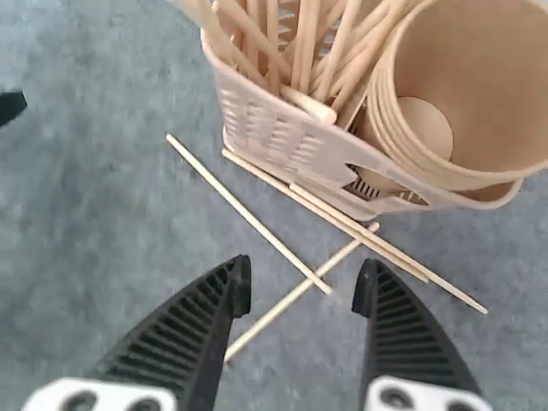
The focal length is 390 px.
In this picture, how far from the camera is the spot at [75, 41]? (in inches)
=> Its depth is about 12.1 in.
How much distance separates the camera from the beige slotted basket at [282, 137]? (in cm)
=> Looks like 20.5 cm.
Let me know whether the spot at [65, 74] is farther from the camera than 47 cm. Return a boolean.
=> false
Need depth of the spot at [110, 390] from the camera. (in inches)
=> The camera is 2.9 in from the spot at [110, 390].
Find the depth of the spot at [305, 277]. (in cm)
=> The camera is 30.7 cm from the spot at [305, 277].
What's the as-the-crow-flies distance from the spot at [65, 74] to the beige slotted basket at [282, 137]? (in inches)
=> Roughly 8.2 in.
